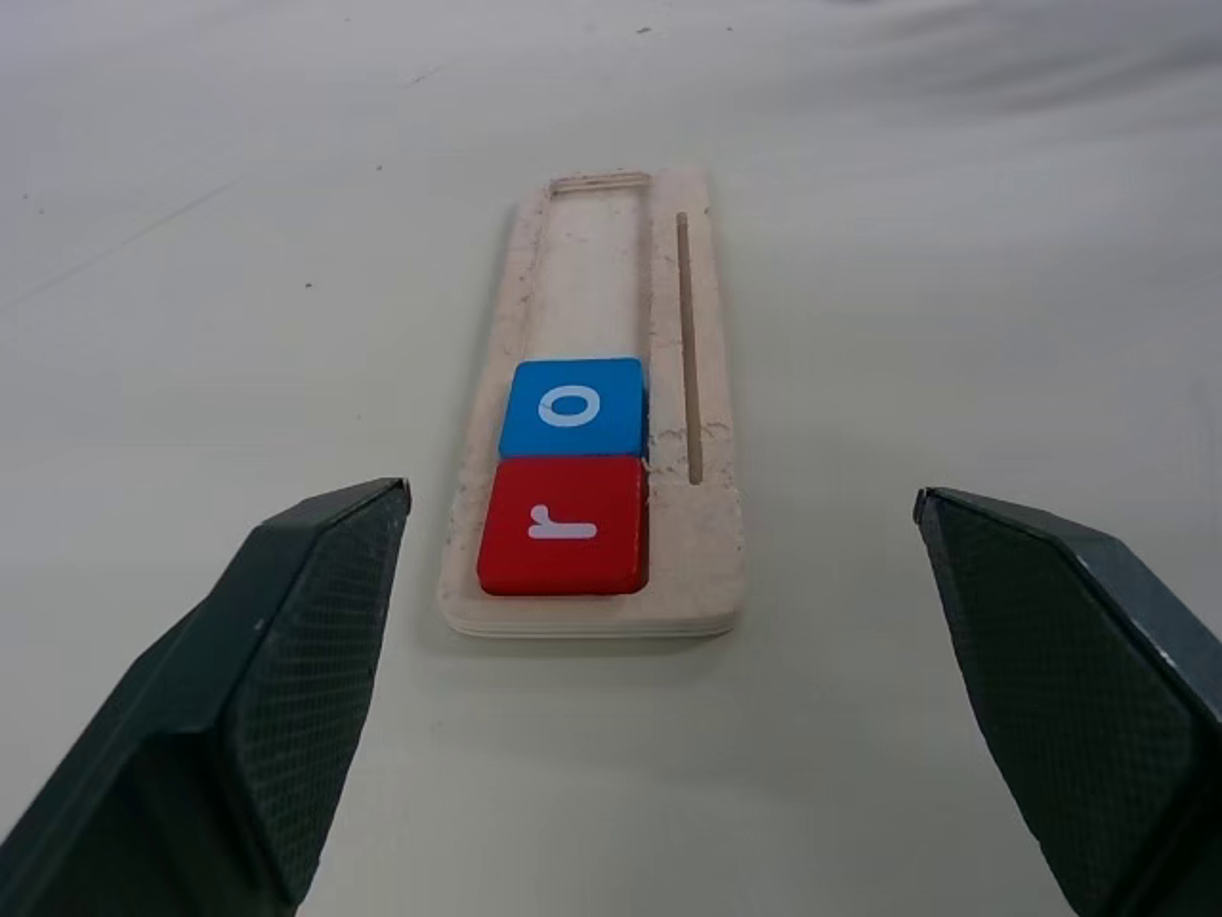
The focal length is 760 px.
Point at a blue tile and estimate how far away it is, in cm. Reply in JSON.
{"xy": [569, 405], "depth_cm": 17.4}
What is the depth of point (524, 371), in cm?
18.4
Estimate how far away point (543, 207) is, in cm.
26.3
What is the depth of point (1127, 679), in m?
0.063
